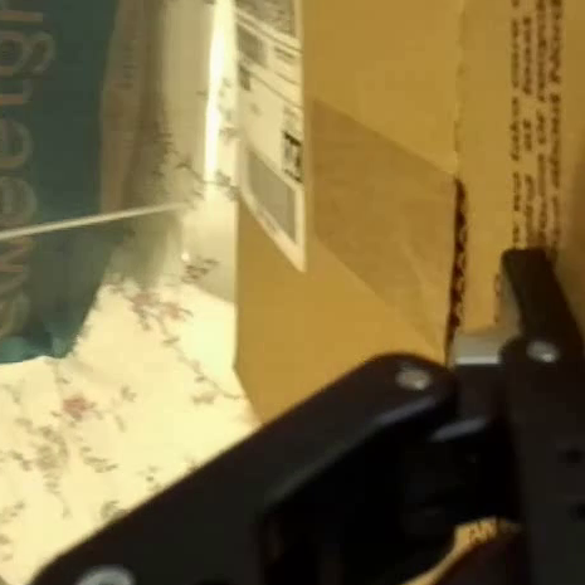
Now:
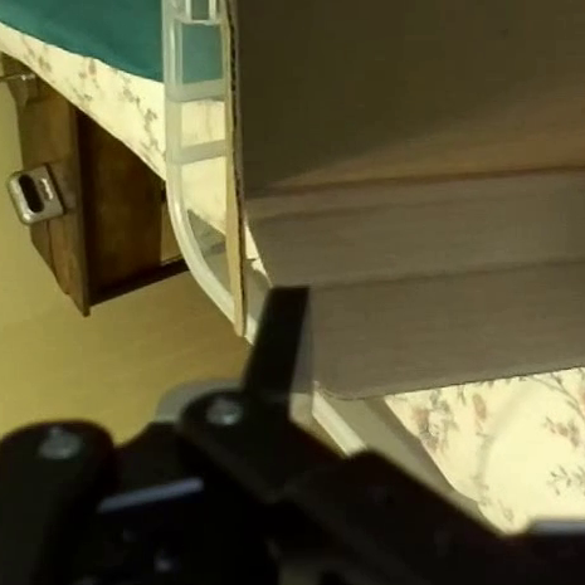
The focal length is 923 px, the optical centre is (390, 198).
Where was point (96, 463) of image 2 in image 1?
on the gripper
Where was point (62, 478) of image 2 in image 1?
on the gripper
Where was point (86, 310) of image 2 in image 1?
out of view
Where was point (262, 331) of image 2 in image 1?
on the gripper
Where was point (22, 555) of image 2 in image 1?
on the gripper
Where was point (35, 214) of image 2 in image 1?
out of view
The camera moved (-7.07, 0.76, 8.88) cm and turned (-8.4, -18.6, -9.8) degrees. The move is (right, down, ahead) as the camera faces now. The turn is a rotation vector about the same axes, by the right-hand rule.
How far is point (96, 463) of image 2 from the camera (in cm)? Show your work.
Match in image 1: it moves with the camera, so can't triangulate
Estimated depth ~ 10.3 cm
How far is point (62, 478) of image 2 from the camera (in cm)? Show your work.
Match in image 1: it moves with the camera, so can't triangulate
Estimated depth ~ 10.0 cm
